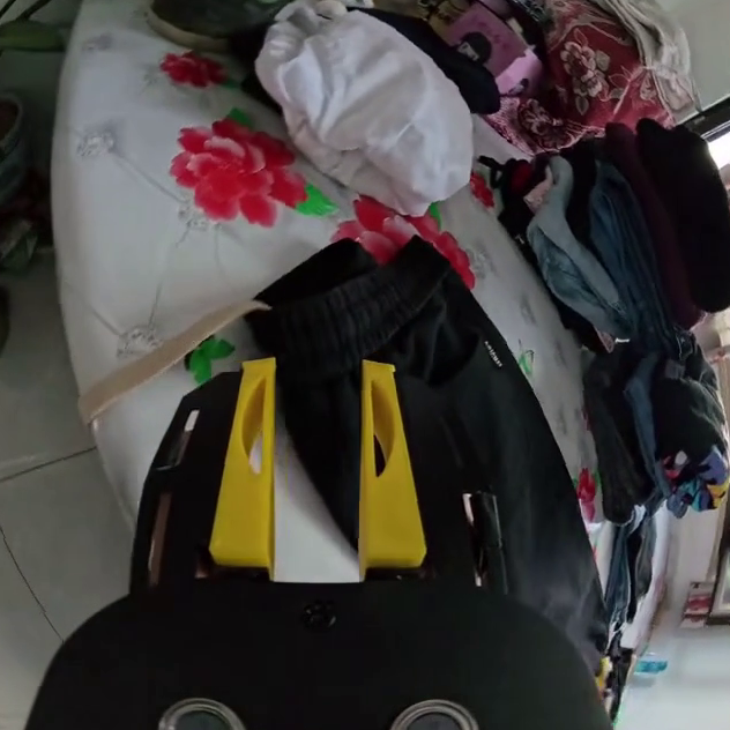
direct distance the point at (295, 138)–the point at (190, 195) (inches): 5.3
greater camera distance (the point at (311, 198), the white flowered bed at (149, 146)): point at (311, 198)
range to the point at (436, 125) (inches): 12.3
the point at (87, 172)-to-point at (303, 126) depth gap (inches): 3.4
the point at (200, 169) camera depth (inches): 10.4
